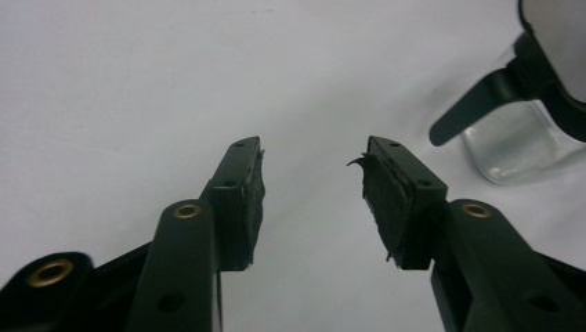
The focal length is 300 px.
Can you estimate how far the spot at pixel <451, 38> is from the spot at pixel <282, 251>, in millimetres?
254

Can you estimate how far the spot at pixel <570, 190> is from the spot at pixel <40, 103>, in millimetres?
391

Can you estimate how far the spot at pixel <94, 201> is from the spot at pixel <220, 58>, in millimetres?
141

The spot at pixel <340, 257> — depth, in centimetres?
18.4

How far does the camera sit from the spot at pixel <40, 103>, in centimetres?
21.4

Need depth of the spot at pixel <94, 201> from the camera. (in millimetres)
186

